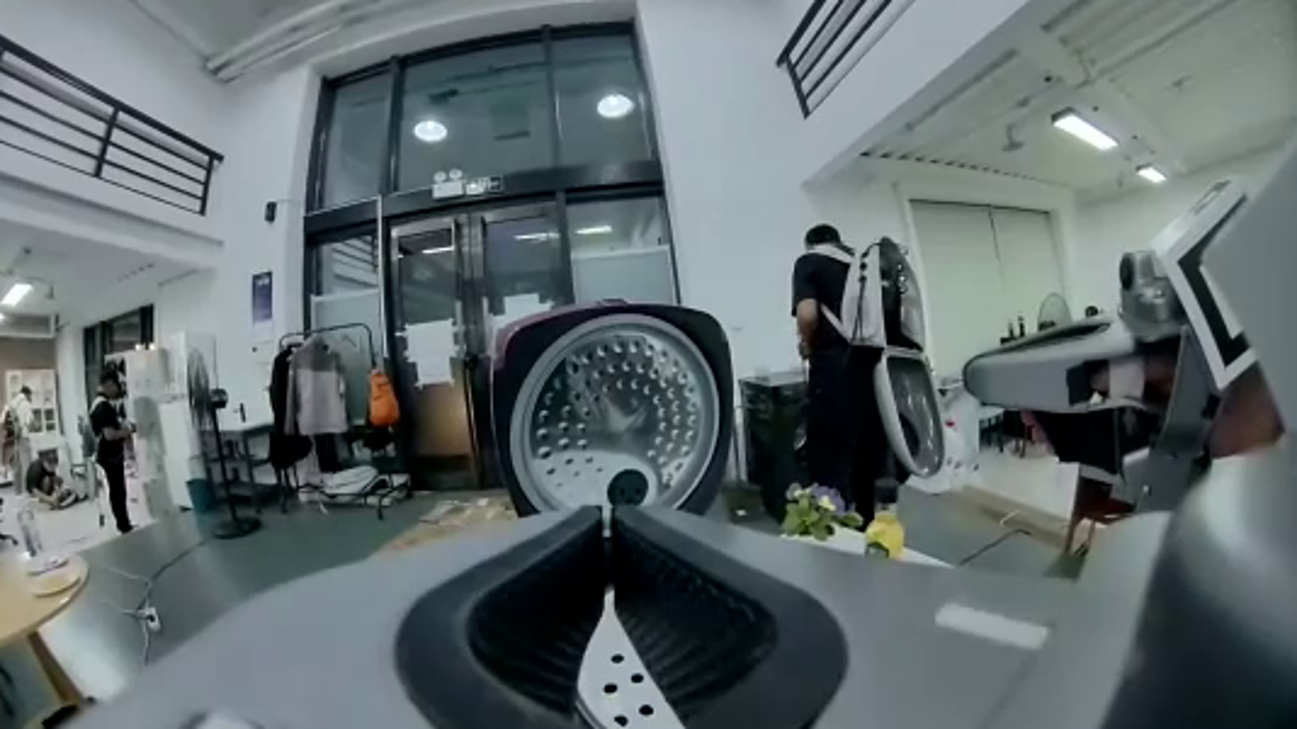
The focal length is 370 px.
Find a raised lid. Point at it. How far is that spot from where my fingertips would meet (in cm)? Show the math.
Where the fingertips would meet: pixel (625, 499), depth ≈ 11.0 cm
Raised lid: pixel (613, 404), depth ≈ 35.4 cm
Forward = object depth - fingertip depth = 35.4 - 11.0 = 24.4 cm
Right of the fingertips ≈ 0.5 cm
Down from the fingertips ≈ 1.9 cm
Straight-line distance = √(forward² + right² + down²) = √(24.4² + 0.5² + 1.9²) = 24.5 cm
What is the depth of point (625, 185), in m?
3.028
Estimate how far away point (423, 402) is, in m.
2.975
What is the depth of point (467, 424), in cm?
297.3
